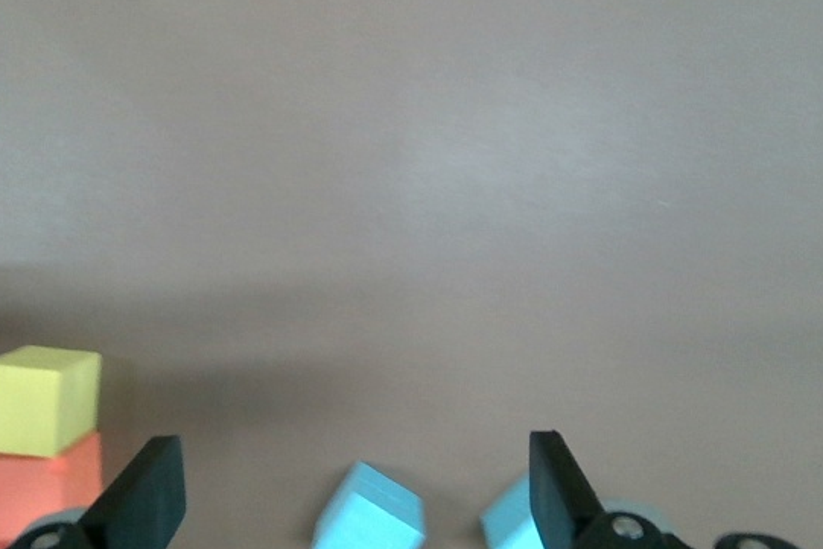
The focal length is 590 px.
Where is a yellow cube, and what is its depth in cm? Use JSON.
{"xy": [37, 399], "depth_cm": 41.7}
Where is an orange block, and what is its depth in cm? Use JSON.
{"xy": [17, 488], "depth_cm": 41.7}
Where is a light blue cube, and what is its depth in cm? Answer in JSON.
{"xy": [368, 536], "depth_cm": 42.7}
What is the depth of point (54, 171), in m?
0.477
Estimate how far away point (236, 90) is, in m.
0.478
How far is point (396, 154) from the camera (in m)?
0.480
